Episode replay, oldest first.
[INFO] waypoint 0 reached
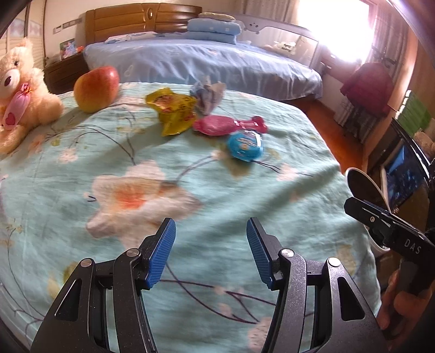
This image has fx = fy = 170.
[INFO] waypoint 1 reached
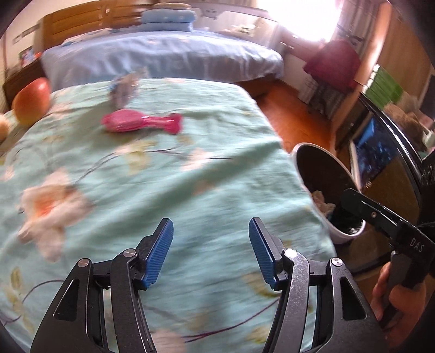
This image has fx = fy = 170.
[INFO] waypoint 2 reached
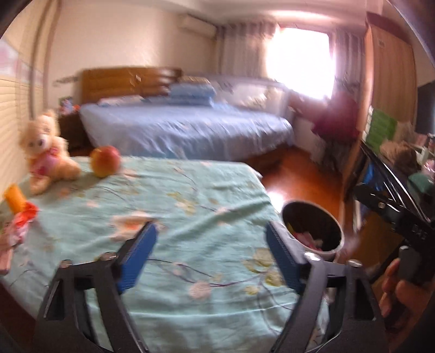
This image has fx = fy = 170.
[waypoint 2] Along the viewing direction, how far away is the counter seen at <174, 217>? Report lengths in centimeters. Roughly 30.9cm.
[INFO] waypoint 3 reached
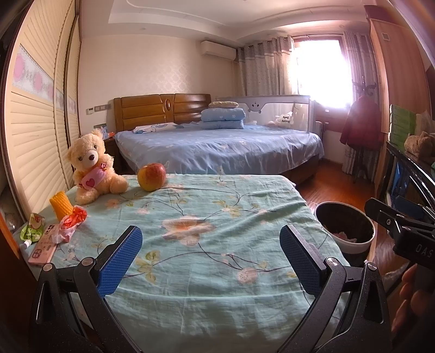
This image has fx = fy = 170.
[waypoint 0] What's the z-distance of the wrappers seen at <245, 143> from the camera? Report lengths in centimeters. The wrappers seen at <245, 143> sit about 19.5cm away.
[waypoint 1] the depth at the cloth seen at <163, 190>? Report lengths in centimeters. Somewhere near 14.4cm.
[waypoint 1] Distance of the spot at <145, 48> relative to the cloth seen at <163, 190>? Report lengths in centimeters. It comes to 49.2cm.
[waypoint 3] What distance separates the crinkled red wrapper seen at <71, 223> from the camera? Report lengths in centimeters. 27.1cm or so.
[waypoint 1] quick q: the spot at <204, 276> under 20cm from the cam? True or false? True.
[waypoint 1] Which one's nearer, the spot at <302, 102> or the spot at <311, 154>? It's the spot at <311, 154>.
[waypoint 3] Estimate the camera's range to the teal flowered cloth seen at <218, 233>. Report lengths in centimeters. Roughly 30.5cm from the viewpoint.
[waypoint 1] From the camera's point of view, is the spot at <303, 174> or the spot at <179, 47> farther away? Farther: the spot at <179, 47>
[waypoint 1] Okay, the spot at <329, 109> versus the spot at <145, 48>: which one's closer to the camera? The spot at <145, 48> is nearer the lens.
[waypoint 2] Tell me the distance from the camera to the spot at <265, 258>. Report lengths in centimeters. Around 24.4cm.
